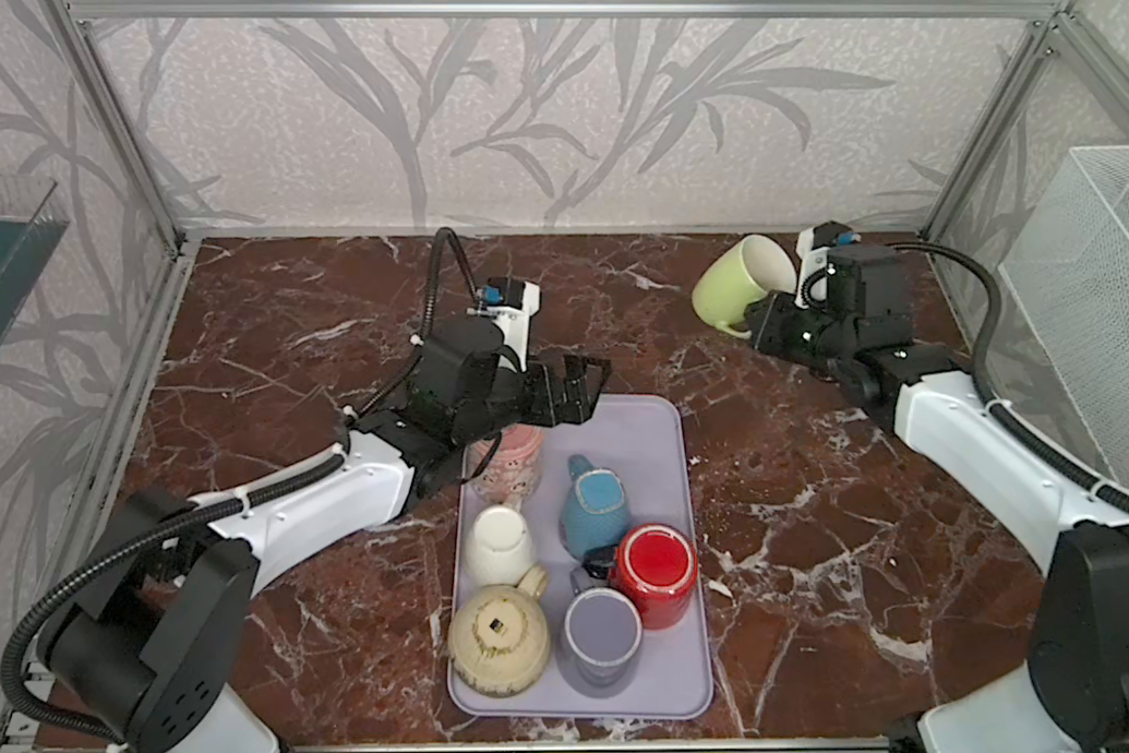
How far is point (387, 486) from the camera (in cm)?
61.1
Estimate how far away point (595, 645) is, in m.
0.767
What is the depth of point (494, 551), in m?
0.809
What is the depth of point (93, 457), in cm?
105.3
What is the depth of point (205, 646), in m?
0.451
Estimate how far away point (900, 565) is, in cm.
91.6
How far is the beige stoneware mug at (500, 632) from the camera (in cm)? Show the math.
Edge pixels: (448, 632), (551, 632)
Real size ≈ 10.0 cm
Apparent size = 551 - 448 = 103 px
Focal length ≈ 800 px
Depth = focal length × real size / apparent size = 800 × 10.0 / 103 = 77.7 cm
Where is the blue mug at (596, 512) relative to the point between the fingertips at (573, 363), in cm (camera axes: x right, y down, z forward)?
2.2, 15.2, -3.0
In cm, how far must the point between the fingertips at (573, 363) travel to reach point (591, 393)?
7.3
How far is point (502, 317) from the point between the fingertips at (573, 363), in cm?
12.4
